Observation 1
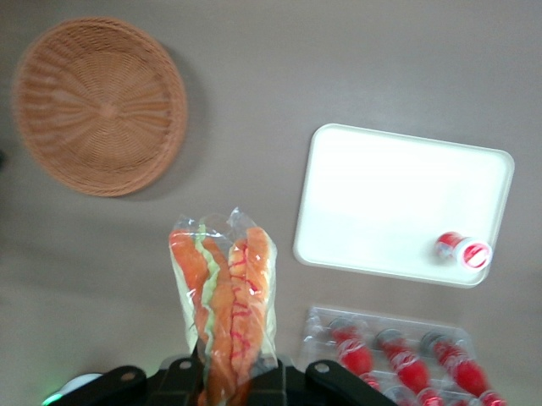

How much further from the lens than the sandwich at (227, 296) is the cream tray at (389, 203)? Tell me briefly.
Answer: Around 49.2cm deeper.
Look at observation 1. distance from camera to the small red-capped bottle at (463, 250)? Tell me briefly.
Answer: About 56.6cm from the camera.
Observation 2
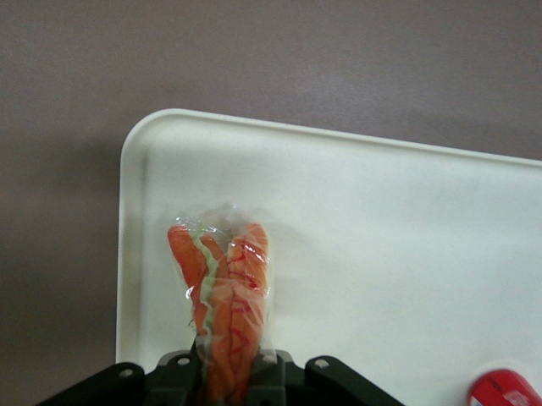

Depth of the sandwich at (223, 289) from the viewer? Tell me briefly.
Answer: Close to 13.7cm.
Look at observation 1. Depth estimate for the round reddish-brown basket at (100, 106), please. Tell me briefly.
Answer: 58.6cm from the camera.
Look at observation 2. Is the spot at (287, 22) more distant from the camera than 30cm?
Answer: No.
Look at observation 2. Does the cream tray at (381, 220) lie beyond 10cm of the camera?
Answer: Yes.
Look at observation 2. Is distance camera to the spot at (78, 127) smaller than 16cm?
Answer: No.
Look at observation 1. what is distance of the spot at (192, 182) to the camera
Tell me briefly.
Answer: It's about 62.2cm away.
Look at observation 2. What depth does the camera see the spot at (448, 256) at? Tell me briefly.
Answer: Estimated at 24.2cm.
